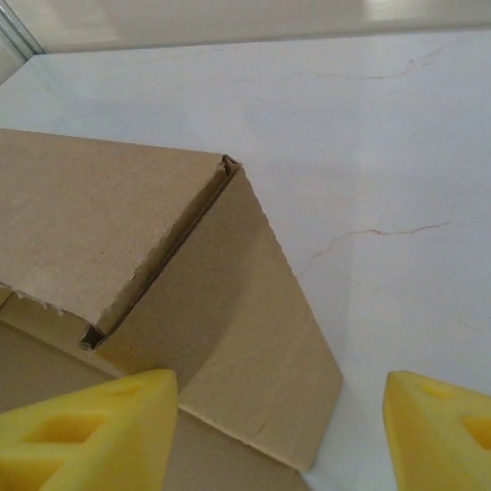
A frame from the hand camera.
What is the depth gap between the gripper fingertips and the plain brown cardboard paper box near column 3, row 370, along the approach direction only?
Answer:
Roughly 142 millimetres.
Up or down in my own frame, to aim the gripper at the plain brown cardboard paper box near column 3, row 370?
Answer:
You'd move down.
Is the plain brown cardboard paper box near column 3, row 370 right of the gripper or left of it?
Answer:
From what I can see, left.
